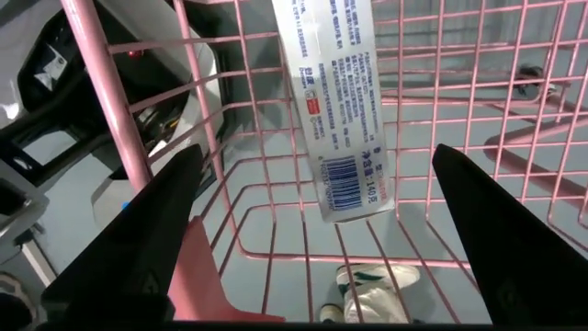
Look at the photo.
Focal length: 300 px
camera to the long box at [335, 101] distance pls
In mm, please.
Roughly 144 mm.

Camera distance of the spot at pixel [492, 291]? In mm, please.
Roughly 86 mm.

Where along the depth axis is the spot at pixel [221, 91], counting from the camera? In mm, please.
Roughly 629 mm.

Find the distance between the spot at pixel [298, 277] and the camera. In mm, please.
Roughly 1092 mm.

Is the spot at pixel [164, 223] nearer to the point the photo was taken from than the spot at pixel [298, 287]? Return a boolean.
True

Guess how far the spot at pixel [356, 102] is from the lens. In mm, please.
Roughly 144 mm.

